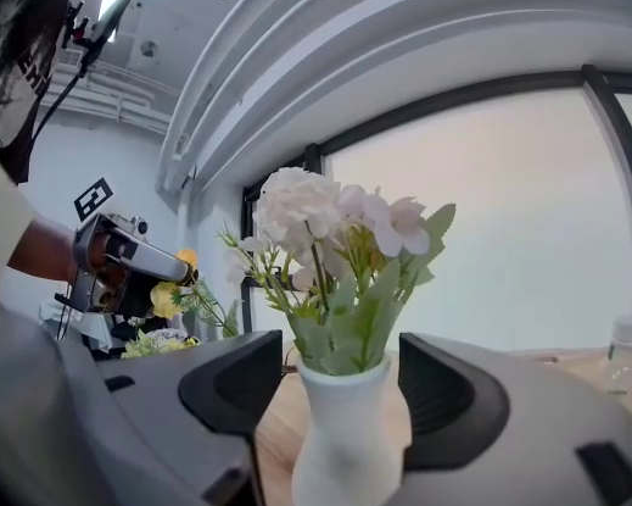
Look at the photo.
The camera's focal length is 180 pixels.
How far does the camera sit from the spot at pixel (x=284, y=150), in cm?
105.9 cm, roughly.
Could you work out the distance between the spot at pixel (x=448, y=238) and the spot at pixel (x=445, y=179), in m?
Somewhere around 0.248 m.
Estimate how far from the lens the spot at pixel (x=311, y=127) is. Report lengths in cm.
It's 85.1 cm away.
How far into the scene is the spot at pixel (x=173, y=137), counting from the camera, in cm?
About 100.1 cm.
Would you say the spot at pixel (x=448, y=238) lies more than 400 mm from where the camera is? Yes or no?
yes
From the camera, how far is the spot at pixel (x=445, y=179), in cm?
About 62.4 cm.
